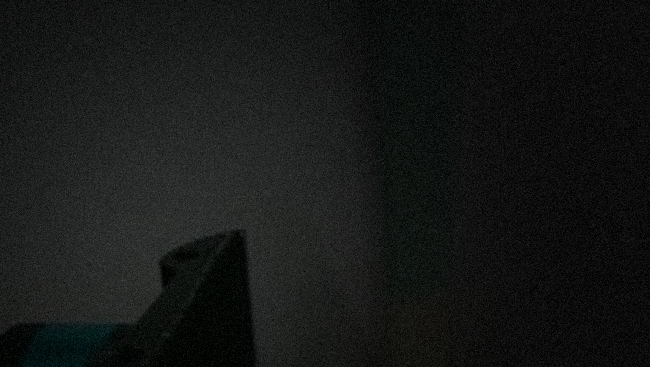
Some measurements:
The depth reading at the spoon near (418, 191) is 12.6 centimetres.
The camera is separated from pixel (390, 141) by 12.8 centimetres.
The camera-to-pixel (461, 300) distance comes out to 12.3 centimetres.
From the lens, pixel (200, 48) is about 13.5 centimetres away.
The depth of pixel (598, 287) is 12.0 centimetres.
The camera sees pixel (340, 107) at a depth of 13.2 centimetres.
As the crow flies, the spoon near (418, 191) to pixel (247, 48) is 4.3 centimetres.
